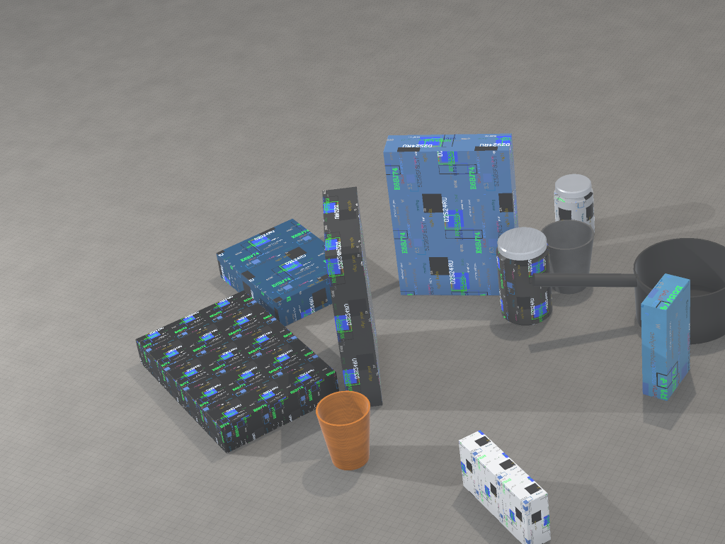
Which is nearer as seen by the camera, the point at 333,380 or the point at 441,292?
the point at 333,380

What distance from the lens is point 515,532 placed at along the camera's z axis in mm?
2253

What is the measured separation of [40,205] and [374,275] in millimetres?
753

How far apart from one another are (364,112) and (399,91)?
108 millimetres

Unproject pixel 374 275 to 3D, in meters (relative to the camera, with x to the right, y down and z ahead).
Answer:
(0.022, 0.007, 2.838)

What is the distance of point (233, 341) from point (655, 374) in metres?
0.69

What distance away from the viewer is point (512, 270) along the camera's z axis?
2602mm

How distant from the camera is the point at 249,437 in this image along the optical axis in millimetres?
2494

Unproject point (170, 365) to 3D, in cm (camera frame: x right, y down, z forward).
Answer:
(-31.2, 15.3, 259.9)

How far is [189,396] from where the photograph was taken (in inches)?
99.67

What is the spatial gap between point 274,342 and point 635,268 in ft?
1.97

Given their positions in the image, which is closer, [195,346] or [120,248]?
[195,346]

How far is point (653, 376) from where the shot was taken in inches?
96.56

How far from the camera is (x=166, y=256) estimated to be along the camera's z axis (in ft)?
9.74

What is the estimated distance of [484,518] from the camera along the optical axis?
90.52 inches

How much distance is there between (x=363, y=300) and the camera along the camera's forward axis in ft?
7.94

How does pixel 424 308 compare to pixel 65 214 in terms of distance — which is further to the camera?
pixel 65 214
